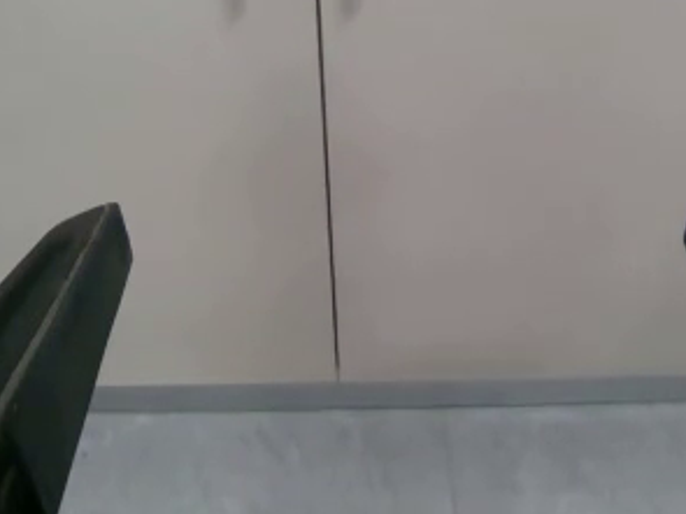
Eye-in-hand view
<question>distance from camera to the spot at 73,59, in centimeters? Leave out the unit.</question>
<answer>55.8</answer>
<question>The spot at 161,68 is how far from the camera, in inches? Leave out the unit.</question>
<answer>22.3</answer>
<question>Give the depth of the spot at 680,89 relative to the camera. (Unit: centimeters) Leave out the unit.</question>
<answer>58.9</answer>
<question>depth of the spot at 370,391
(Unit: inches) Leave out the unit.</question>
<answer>35.5</answer>
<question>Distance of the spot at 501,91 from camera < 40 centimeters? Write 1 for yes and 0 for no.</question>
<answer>0</answer>
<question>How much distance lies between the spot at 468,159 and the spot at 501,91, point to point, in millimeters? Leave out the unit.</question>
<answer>67</answer>
